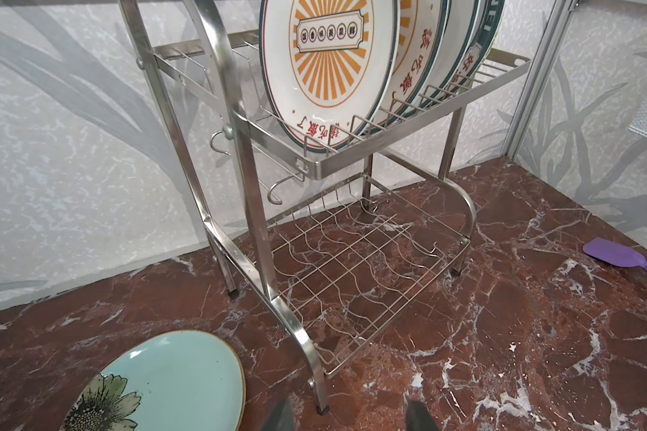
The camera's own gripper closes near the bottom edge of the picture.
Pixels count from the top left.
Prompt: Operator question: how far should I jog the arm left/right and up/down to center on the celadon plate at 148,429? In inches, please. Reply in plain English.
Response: Translate 9.4 inches left and 10.6 inches down.

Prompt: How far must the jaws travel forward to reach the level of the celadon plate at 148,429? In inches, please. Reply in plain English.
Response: That'd be 7.2 inches.

